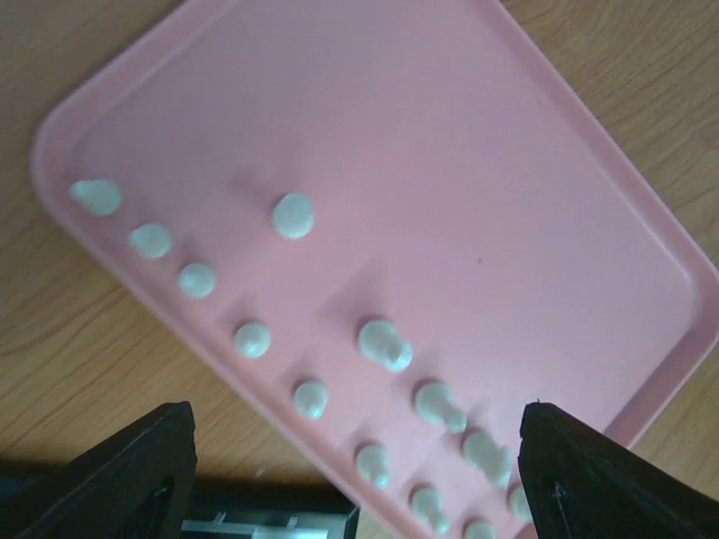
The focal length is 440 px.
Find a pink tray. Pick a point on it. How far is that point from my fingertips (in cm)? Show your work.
Where the fingertips would meet: at (358, 429), depth ≈ 9.5 cm
Pink tray: at (485, 219), depth ≈ 22.7 cm
Ahead = object depth - fingertip depth = 22.7 - 9.5 = 13.2 cm
Right of the fingertips ≈ 6.7 cm
Down from the fingertips ≈ -6.1 cm
Total distance = √(ahead² + right² + down²) = √(13.2² + 6.7² + (-6.1)²) = 16.0 cm
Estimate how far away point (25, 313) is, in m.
0.190
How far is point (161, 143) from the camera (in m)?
0.198
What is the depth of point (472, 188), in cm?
22.6
